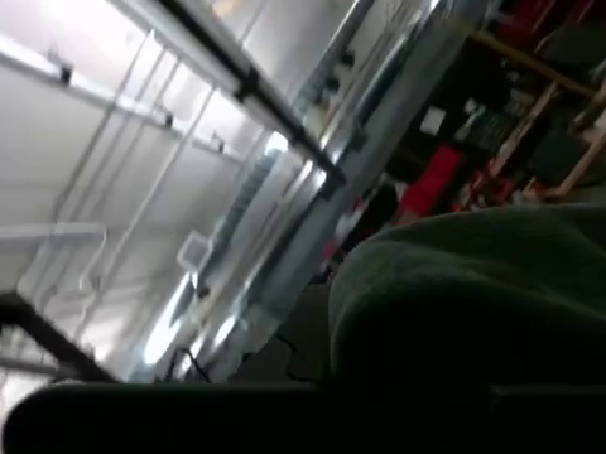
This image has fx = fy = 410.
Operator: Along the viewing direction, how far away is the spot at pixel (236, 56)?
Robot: Its depth is about 189.9 cm.
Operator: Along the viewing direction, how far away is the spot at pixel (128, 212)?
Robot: Its depth is about 347.9 cm.
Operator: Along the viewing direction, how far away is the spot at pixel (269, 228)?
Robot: Its depth is about 532.9 cm.
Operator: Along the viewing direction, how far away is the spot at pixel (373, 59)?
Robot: Its depth is about 481.6 cm.
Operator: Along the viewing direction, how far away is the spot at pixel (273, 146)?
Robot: Its depth is about 471.8 cm.
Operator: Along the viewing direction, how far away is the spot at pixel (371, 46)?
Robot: Its depth is about 480.4 cm.
